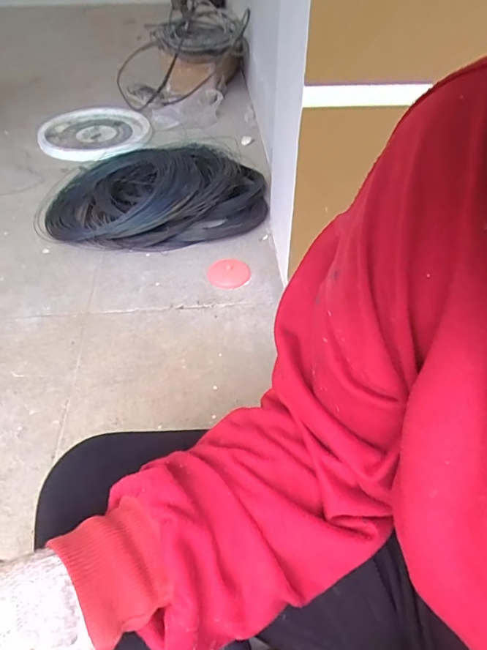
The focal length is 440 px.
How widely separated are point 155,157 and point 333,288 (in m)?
0.811

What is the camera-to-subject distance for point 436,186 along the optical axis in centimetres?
19.6

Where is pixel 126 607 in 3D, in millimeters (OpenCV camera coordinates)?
(-63, 152, 236)

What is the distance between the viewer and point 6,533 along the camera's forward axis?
0.503 m

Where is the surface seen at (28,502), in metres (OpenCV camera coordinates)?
(-0.258, 0.213, 0.527)

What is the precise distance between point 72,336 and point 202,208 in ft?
1.184

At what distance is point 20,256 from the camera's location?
81.8cm

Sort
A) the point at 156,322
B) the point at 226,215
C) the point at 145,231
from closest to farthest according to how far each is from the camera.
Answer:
the point at 156,322, the point at 145,231, the point at 226,215

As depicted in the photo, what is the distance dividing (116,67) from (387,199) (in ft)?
5.722

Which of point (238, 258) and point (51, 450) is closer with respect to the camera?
point (51, 450)

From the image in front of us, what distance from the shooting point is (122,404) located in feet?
2.033

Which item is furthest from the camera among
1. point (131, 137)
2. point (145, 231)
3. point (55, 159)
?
point (131, 137)

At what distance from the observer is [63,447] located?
574mm

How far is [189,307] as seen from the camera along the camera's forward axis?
0.758 m

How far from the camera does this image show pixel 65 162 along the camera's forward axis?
105.0 cm

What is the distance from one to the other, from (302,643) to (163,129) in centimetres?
115.7

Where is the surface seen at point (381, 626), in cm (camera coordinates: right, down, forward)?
(9.9, 21.6, 31.5)

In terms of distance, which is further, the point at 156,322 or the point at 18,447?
the point at 156,322

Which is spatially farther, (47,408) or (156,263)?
(156,263)

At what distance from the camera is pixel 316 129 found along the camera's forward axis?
619 millimetres

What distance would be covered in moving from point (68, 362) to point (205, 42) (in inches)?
51.84

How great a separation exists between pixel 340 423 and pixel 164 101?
49.68 inches

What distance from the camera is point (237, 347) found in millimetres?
703
